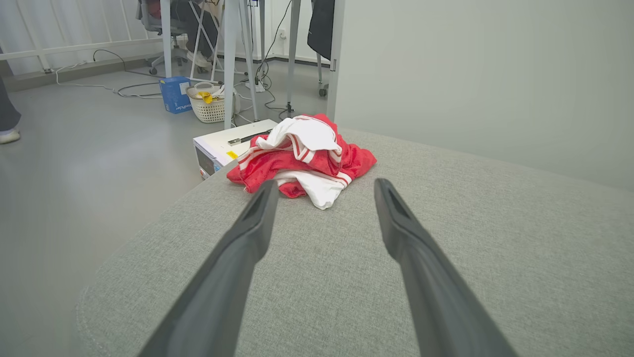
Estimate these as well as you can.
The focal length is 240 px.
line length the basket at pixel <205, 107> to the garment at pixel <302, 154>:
1.105 meters
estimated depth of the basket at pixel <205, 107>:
1.204 meters
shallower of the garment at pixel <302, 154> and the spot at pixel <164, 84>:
the garment at pixel <302, 154>
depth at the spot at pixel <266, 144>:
0.277 meters
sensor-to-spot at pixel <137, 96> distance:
1.654 meters
